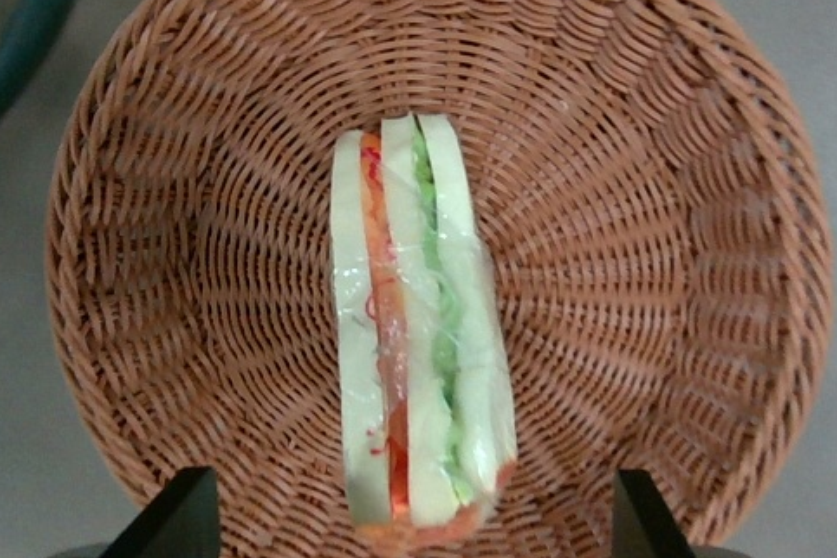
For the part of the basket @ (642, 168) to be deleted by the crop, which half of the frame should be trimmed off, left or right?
right
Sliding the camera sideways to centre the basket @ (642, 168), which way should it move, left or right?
right
